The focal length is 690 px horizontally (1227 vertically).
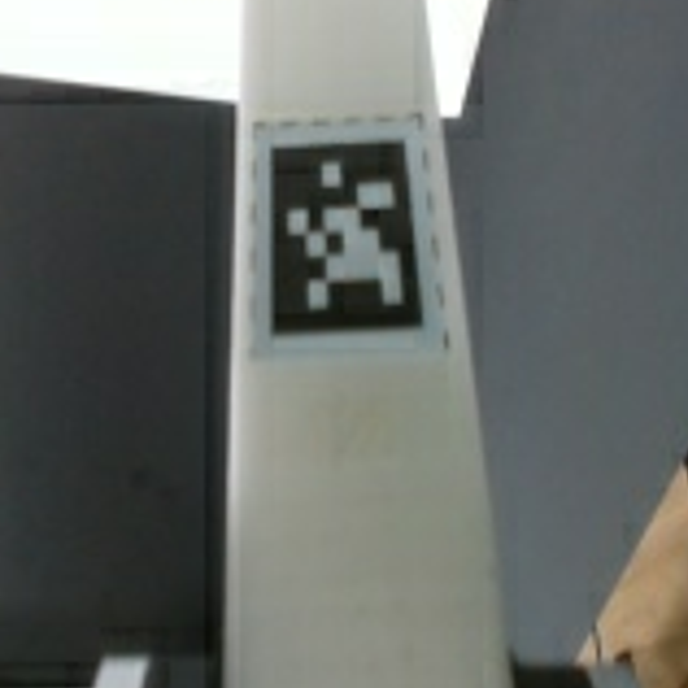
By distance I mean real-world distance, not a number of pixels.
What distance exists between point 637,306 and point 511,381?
2.21 inches

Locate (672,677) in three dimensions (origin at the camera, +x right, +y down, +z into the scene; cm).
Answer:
(130.4, 74.5, 280.1)

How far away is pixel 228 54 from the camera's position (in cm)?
17.5

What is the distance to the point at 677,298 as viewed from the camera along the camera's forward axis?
1.011ft

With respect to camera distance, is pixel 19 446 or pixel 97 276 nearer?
pixel 97 276

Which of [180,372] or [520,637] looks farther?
[520,637]

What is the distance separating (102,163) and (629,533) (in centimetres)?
31.4

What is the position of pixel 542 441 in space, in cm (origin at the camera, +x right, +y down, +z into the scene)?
(9.8, 2.7, 34.5)

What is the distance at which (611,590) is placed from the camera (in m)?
0.434

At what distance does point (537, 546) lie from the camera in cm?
39.2

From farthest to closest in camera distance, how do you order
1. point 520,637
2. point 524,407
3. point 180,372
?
point 520,637
point 524,407
point 180,372

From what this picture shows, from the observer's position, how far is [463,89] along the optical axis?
19.4 cm

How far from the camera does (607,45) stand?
23.9 cm

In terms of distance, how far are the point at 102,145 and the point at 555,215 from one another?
0.559 feet

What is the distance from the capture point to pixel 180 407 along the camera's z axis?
0.971 feet

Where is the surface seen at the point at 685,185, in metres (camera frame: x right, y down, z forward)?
(0.134, -0.035, 0.276)

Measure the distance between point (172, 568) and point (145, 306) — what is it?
0.384 feet

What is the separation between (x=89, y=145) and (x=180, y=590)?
0.179 metres

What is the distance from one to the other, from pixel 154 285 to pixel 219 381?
1.66 inches

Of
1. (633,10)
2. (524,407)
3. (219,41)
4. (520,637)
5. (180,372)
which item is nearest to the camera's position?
(219,41)

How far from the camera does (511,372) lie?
1.036 ft

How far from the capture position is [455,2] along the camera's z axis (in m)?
0.182

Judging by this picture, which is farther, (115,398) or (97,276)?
(115,398)
